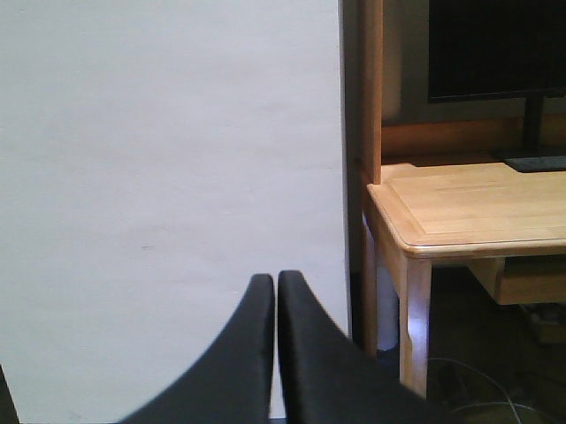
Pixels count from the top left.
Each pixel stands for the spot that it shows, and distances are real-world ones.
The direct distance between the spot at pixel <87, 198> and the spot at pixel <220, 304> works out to 15 inches.
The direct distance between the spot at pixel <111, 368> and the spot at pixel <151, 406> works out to 46 inches.
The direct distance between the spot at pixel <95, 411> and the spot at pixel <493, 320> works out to 53 inches.
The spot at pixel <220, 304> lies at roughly 41 inches from the camera.
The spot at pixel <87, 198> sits 37 inches from the camera.
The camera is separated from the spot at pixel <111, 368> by 43 inches.
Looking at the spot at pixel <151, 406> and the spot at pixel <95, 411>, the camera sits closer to the spot at pixel <151, 406>.
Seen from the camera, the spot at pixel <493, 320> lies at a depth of 63 inches.
